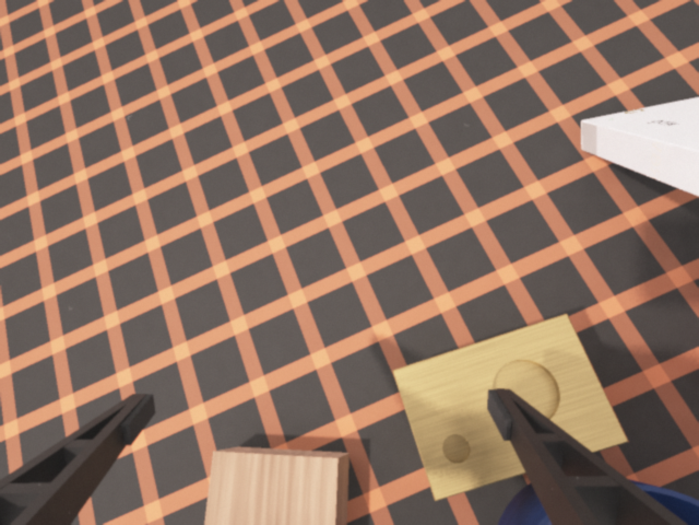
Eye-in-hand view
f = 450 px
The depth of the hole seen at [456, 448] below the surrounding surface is 0.9 centimeters.
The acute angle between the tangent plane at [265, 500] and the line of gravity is 90 degrees.
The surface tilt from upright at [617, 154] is 0 degrees.
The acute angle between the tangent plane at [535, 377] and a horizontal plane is 0 degrees.
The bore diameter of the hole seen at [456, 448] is 1.1 centimeters.
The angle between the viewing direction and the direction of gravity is 21 degrees.
